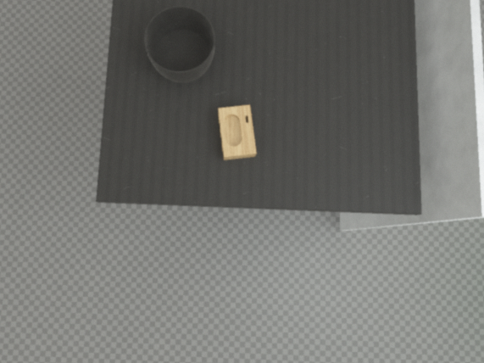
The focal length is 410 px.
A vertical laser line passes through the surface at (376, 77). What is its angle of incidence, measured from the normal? 0°
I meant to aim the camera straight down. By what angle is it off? 9°
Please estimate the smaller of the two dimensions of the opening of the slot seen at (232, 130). 38 mm
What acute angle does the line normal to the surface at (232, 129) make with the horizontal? 90°
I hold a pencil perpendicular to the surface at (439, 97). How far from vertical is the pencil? 90°
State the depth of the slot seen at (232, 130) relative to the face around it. 13 mm
